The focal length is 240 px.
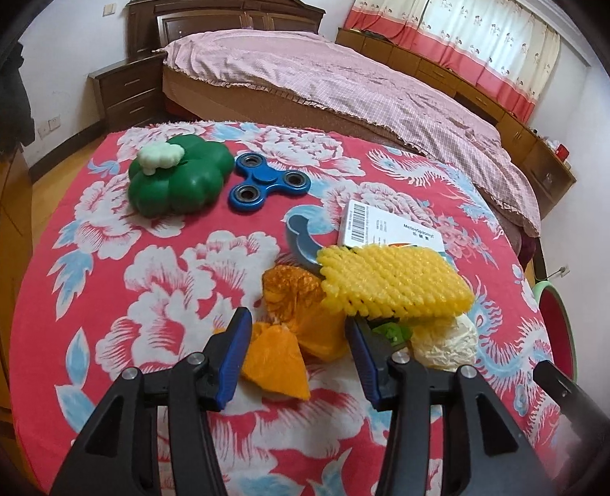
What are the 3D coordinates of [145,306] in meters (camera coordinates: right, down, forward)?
(-0.097, 0.035, 0.117)

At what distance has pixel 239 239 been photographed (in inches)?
6.28

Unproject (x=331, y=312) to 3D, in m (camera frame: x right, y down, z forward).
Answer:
(0.012, 0.029, 0.104)

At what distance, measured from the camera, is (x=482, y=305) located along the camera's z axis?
17.1 cm

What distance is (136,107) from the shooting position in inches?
36.72

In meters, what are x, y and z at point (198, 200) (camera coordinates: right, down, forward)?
(-0.076, -0.034, 0.154)

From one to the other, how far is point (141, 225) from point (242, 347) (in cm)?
12.7

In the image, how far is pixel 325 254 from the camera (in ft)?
0.416

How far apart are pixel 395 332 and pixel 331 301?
0.048m

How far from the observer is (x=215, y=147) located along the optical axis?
17.9 cm

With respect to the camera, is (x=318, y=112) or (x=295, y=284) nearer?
(x=295, y=284)

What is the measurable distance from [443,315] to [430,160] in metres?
0.306

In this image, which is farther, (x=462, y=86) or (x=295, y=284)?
(x=462, y=86)

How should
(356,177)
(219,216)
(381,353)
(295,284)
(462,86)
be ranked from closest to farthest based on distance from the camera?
(381,353) → (295,284) → (219,216) → (356,177) → (462,86)

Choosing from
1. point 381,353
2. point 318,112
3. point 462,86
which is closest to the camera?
point 381,353

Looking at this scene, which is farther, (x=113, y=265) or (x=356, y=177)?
(x=356, y=177)

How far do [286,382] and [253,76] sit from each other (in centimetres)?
93.9

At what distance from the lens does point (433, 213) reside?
0.230 meters

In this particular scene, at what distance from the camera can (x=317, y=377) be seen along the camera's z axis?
11.7 cm

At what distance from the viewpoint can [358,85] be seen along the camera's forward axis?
2.234ft

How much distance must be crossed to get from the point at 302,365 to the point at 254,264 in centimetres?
7.3

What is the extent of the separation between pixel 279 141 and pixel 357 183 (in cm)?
10.0

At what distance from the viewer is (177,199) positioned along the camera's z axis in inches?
5.83
